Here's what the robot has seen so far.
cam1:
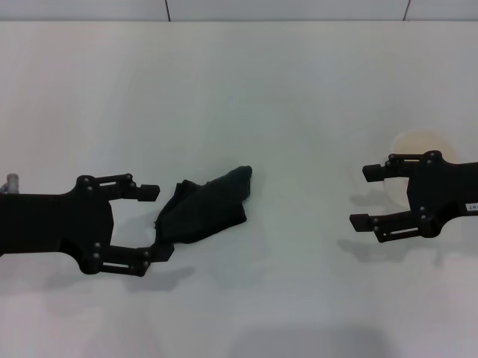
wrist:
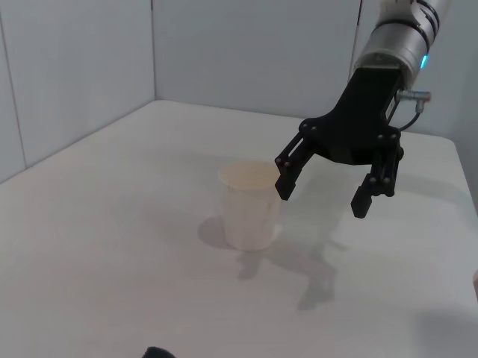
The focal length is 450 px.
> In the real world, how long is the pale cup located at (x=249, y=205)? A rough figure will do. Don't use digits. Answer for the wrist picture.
Ten centimetres
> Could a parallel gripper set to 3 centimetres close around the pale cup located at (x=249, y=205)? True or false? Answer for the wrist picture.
False
